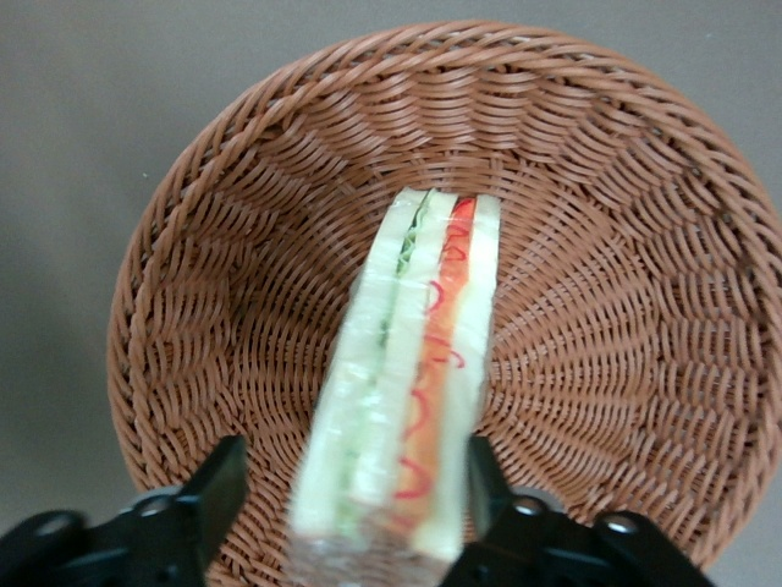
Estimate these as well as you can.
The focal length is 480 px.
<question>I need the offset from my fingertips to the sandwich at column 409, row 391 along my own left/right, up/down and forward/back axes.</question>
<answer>1.7 centimeters to the right, then 2.4 centimeters up, then 0.7 centimeters back</answer>
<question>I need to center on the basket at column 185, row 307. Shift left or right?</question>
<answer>Left</answer>
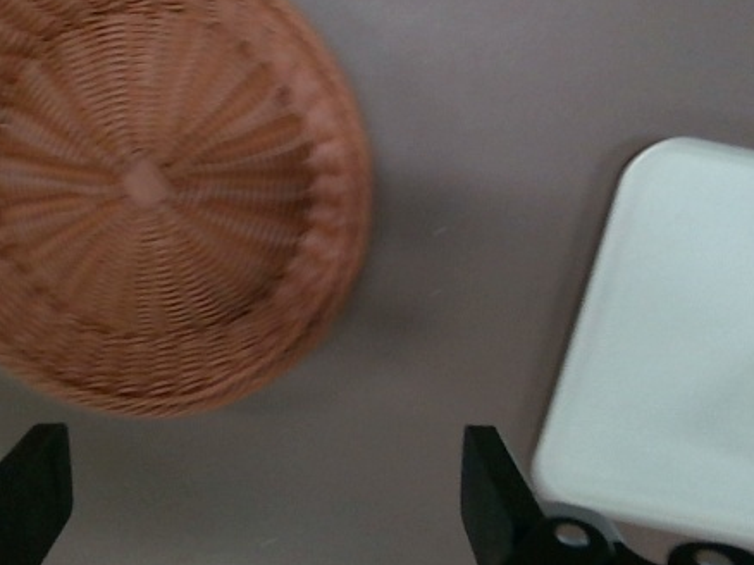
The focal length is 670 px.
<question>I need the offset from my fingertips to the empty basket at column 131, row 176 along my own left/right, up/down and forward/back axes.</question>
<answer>11.0 centimeters to the left, then 3.5 centimeters up, then 28.4 centimeters forward</answer>
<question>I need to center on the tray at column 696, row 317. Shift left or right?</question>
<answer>Right</answer>
